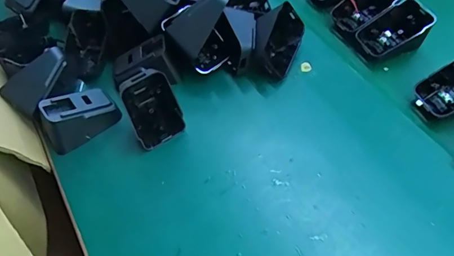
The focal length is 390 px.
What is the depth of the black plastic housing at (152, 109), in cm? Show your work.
Edge pixels: (137, 73), (167, 140)
Real size ≈ 6.5 cm
Size in pixels = √((167 - 137)² + (140 - 73)²) = 73 px
Depth = focal length × real size / size in pixels = 390 × 6.5 / 73 = 34.7 cm
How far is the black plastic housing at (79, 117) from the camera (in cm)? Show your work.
Edge pixels: (44, 132), (111, 99)
Real size ≈ 6.8 cm
Size in pixels = √((111 - 44)² + (132 - 99)²) = 75 px
Depth = focal length × real size / size in pixels = 390 × 6.8 / 75 = 35.4 cm
